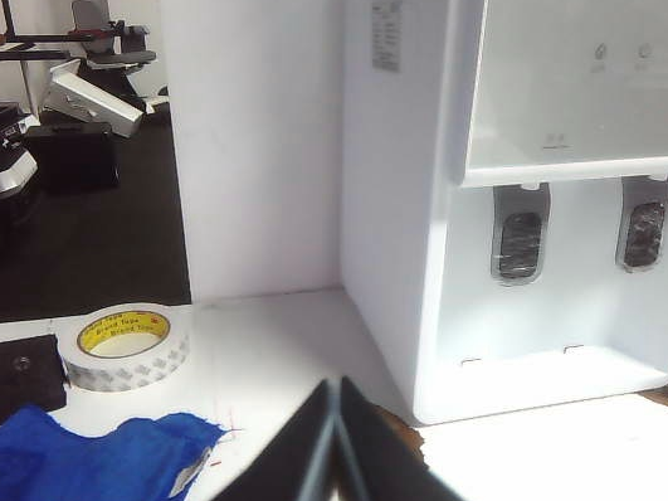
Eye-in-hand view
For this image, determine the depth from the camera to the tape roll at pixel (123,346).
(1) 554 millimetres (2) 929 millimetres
(1)

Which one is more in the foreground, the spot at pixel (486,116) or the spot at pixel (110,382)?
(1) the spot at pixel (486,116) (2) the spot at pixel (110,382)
(1)

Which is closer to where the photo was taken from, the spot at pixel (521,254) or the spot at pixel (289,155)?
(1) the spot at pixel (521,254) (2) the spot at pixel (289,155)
(1)

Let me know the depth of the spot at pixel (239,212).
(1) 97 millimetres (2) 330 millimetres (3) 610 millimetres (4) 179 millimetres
(3)

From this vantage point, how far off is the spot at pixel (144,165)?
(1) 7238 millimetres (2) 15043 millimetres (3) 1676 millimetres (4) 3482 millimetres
(4)

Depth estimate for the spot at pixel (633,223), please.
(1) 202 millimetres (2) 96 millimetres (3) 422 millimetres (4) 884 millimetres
(3)

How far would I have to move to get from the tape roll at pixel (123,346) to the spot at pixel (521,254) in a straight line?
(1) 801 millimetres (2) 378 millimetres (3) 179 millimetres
(2)

